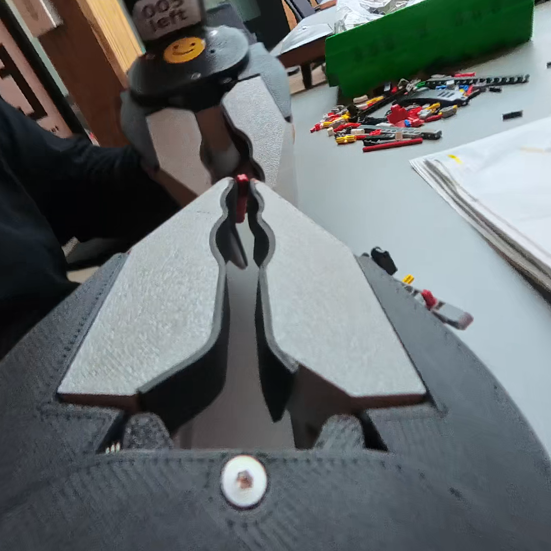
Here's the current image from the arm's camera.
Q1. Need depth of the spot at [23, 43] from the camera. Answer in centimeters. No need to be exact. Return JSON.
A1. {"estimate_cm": 64}

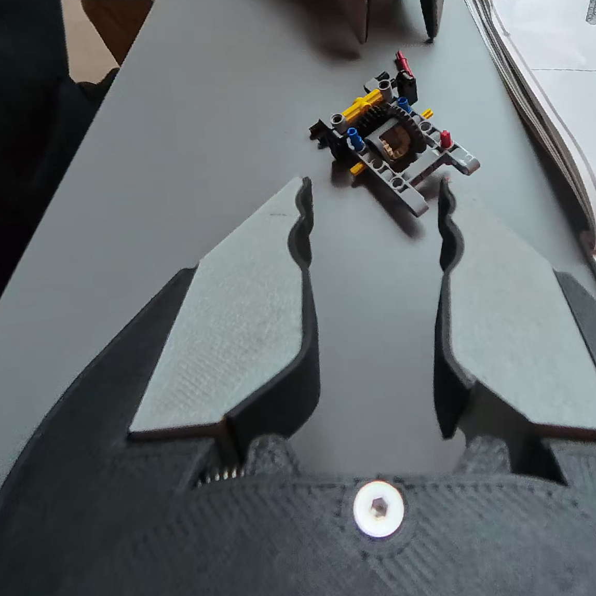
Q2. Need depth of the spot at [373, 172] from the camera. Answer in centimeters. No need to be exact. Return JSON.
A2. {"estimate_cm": 20}

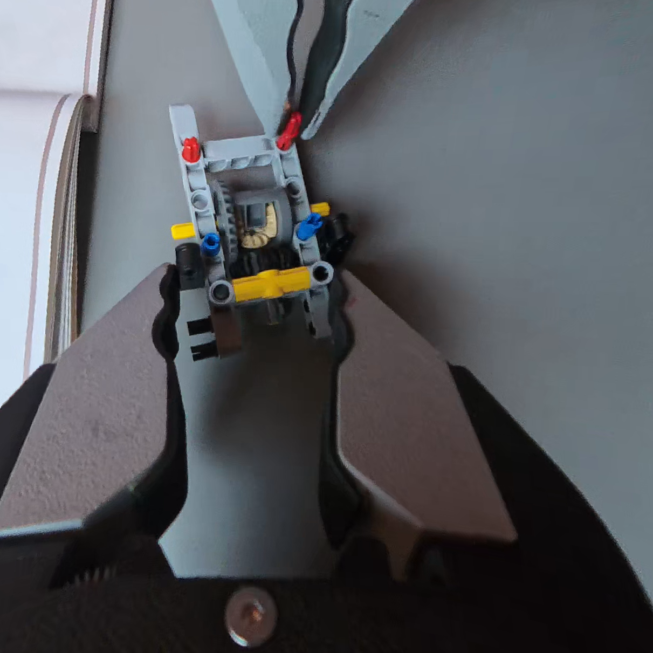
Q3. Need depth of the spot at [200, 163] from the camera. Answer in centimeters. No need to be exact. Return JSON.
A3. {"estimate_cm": 14}

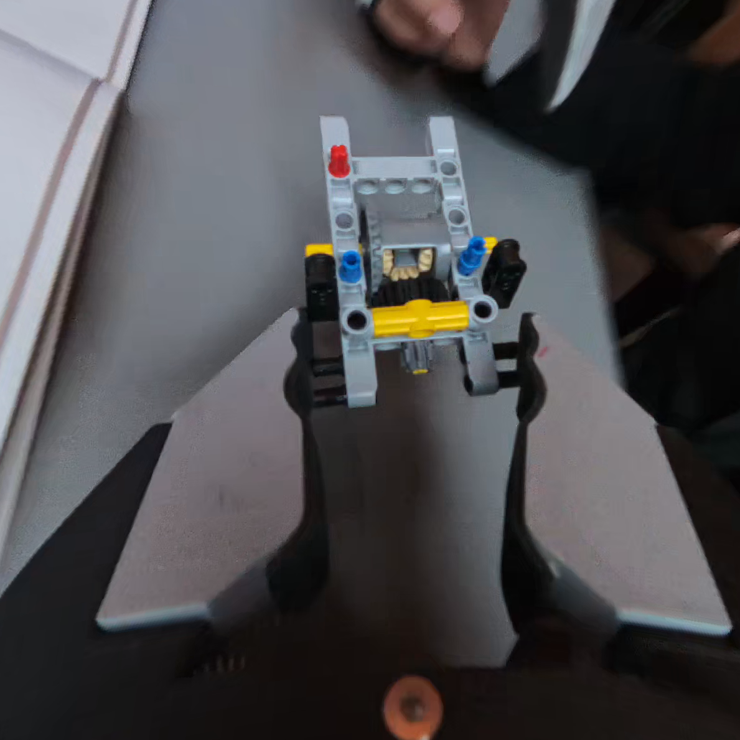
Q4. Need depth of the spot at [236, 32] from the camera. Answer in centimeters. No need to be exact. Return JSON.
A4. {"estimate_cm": 22}

